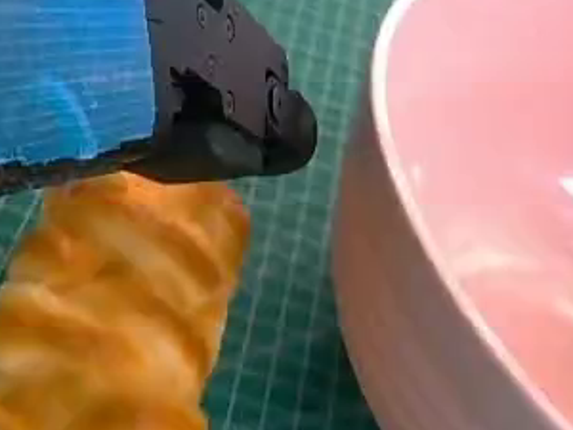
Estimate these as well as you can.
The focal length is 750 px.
Tell me the distance between the spot at pixel 379,48 and the spot at pixel 367,293. (Unit: metres)
0.056m.
I'd like the distance from the camera to the spot at pixel 176,228. (Unit: metres)
0.185m.
I want to know how far the bread seen at 111,344 is from the camera. (Unit: metres)
0.163m.
How much distance separates the camera from the spot at pixel 136,429, in metres?
0.152m.
